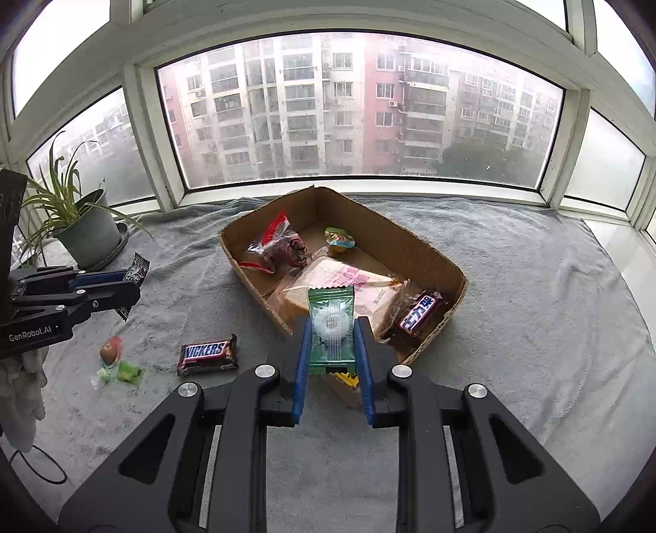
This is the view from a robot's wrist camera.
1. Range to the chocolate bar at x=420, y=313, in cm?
23.3 centimeters
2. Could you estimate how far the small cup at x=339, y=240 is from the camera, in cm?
32.3 centimeters
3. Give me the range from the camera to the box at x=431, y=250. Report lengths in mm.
259 millimeters
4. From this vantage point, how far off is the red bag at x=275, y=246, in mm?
279 millimeters
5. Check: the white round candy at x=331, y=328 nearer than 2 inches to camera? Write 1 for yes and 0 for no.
0
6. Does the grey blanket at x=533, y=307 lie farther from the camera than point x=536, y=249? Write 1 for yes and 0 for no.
0
